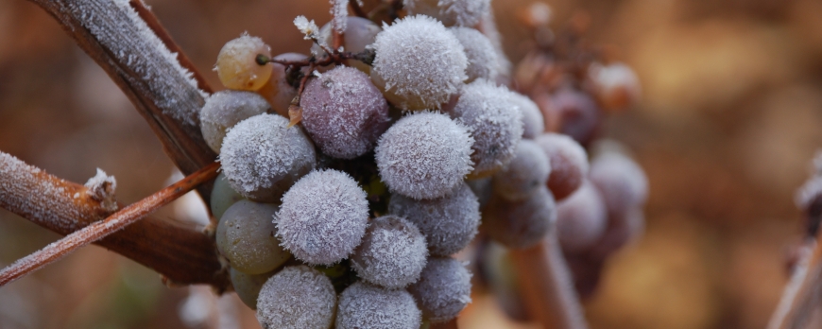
point [368, 112] depth (from camera): 9.7 cm.
point [530, 225] depth (from camera): 12.6 cm.
the frosted grape at [424, 155] depth (from camera): 9.4 cm.
the grape at [489, 125] depth (from camera): 10.1 cm.
point [315, 125] depth (from camera): 9.6 cm.
